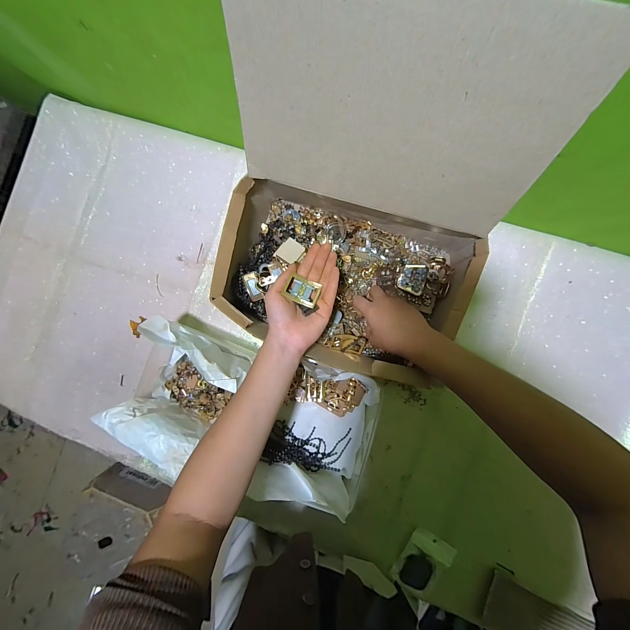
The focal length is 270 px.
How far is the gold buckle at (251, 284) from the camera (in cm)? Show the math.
Endpoints: (249, 273), (258, 301)
True size ≈ 4.6 cm
Size in pixels = √((258 - 249)² + (301 - 273)²) = 29 px
Distance = focal length × true size / size in pixels = 270 × 4.6 / 29 = 42.8 cm
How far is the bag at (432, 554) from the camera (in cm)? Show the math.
Endpoints: (444, 541), (406, 597)
True size ≈ 10.8 cm
Size in pixels = √((444 - 406)² + (597 - 541)²) = 68 px
Distance = focal length × true size / size in pixels = 270 × 10.8 / 68 = 42.9 cm
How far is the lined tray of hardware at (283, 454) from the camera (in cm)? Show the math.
Endpoints: (91, 417), (351, 508)
True size ≈ 43.1 cm
Size in pixels = √((351 - 91)² + (508 - 417)²) = 275 px
Distance = focal length × true size / size in pixels = 270 × 43.1 / 275 = 42.3 cm
